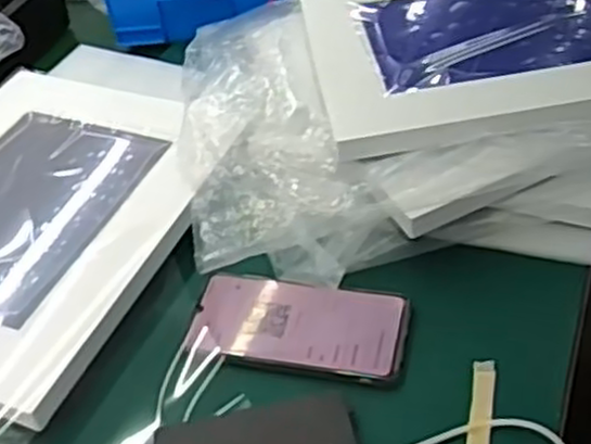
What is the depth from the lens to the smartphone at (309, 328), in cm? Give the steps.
Edge pixels: (197, 311), (405, 340)
Real size across the view: about 14.2 cm
Size in the image = sqrt((405 - 197)^2 + (340 - 311)^2) = 210 px
Focal length: about 820 px
Depth = focal length * real size / size in the image = 820 * 14.2 / 210 = 55.4 cm
